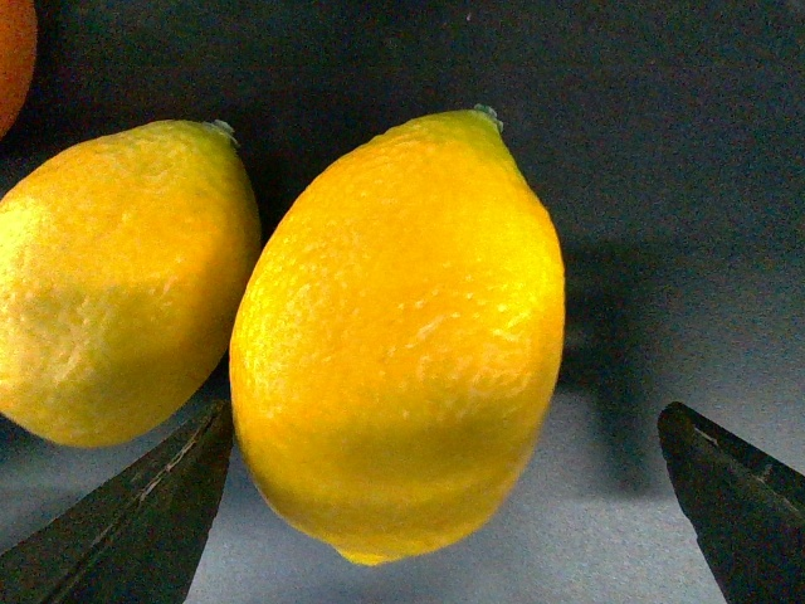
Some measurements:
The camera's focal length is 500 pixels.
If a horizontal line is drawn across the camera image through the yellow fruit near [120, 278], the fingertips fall below it.
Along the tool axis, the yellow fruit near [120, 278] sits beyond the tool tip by 0.7 cm.
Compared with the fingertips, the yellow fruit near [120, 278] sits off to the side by 6.0 cm to the left.
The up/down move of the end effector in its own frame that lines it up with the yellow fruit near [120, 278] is 2.8 cm up.
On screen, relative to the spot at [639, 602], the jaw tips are higher.
